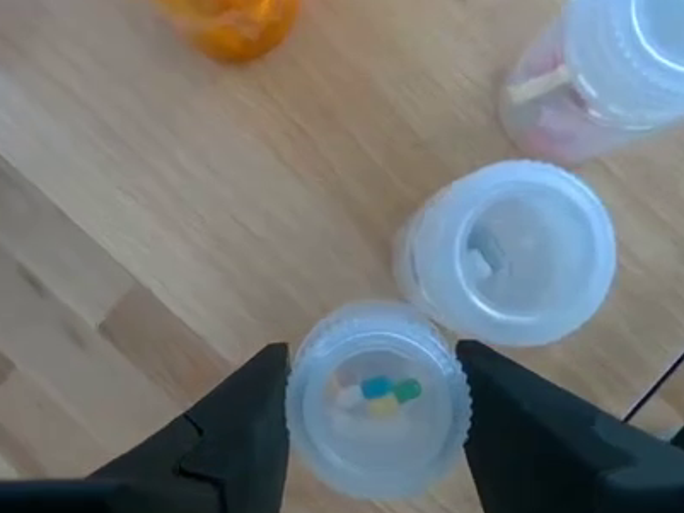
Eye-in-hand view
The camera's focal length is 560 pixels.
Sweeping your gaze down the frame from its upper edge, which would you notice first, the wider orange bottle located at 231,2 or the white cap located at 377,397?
The wider orange bottle

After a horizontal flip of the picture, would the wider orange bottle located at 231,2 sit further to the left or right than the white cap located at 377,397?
Right

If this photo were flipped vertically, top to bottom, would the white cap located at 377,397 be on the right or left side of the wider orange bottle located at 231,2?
Right

